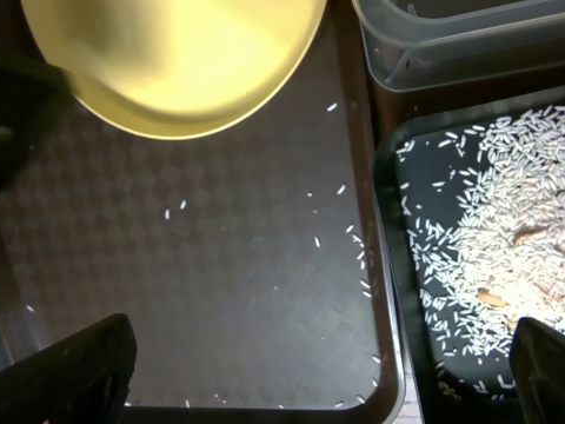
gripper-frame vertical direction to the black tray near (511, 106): up
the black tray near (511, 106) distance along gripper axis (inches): 5
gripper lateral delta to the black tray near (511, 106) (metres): right by 0.10
